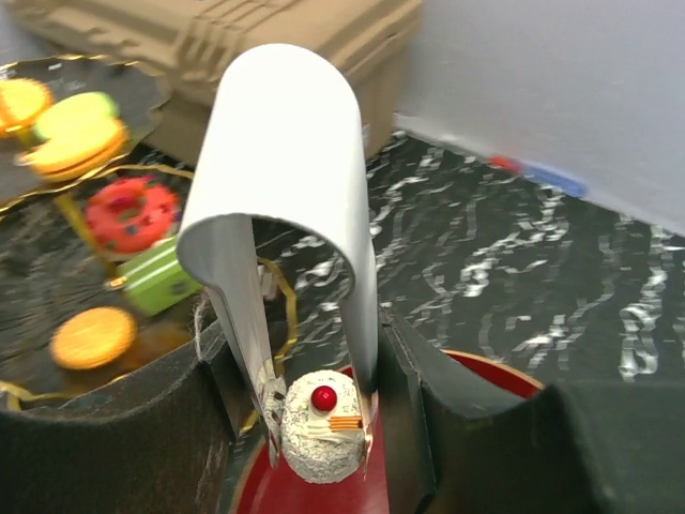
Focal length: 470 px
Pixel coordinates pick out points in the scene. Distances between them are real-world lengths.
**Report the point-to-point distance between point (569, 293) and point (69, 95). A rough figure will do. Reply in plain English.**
~46cm

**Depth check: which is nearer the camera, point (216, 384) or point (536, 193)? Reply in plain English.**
The closer one is point (216, 384).

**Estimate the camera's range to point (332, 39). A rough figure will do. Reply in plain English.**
I'd estimate 40cm.

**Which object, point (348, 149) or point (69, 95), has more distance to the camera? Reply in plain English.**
I think point (69, 95).

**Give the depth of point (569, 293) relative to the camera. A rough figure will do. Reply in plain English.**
It's about 47cm away.

